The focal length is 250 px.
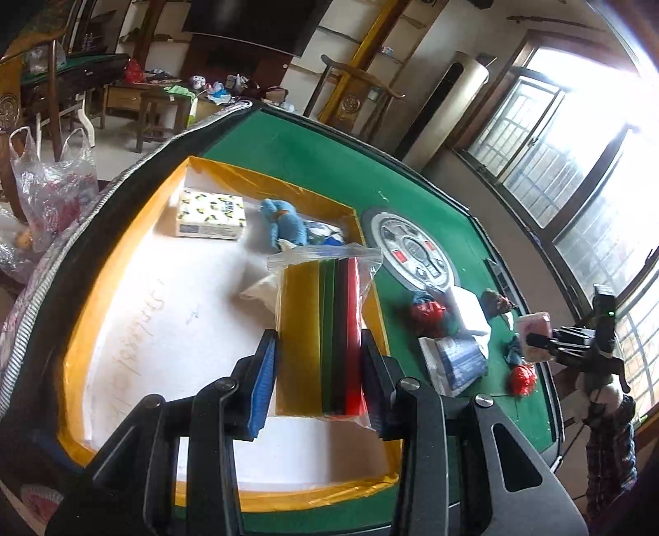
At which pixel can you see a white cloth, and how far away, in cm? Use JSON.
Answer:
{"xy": [262, 291], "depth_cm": 21.0}

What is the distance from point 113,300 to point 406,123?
7.929 ft

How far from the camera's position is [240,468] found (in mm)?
126

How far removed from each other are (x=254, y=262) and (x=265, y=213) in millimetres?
65

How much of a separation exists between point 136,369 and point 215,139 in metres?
0.386

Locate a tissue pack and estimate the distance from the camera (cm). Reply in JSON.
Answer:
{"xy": [210, 219], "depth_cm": 22.5}

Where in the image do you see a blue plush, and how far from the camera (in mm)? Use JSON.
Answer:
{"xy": [286, 225], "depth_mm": 260}

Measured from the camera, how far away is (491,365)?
0.317 metres

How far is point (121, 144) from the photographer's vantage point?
1.317 metres

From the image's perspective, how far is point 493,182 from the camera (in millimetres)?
1443

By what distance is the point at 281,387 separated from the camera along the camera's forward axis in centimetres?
9.5

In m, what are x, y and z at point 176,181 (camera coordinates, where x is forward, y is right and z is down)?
(0.241, -0.157, -0.101)

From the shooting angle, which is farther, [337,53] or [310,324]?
[337,53]

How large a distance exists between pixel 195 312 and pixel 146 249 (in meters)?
0.080

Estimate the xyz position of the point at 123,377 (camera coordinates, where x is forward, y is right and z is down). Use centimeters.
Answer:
(12.8, -13.5, 7.3)

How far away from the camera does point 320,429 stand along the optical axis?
0.555ft

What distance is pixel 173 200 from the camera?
0.242 metres

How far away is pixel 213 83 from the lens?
1.780 m

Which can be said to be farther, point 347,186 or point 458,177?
point 458,177

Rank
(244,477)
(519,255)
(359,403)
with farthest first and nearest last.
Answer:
(519,255)
(244,477)
(359,403)

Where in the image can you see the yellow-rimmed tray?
(78, 330)
